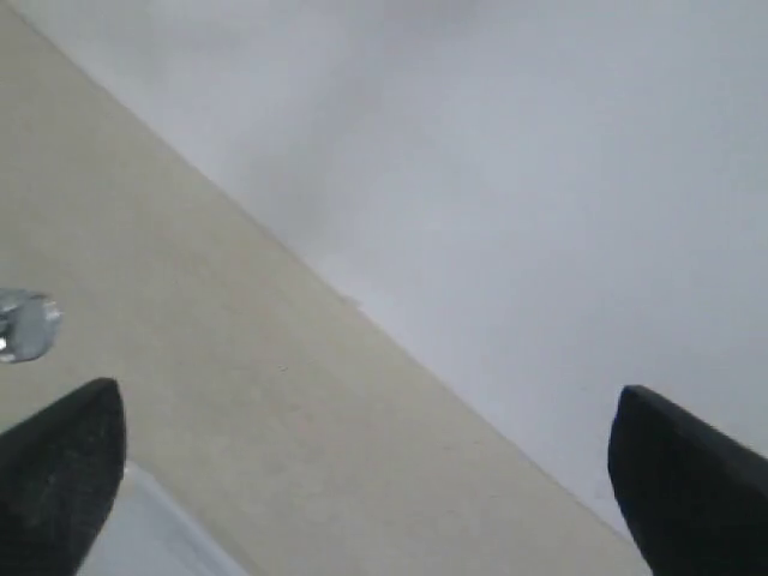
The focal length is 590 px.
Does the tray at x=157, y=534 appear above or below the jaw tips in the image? below
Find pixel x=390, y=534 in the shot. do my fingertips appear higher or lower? higher
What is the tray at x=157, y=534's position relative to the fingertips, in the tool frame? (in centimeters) 13.5 cm left, 21.4 cm down, 18.6 cm forward
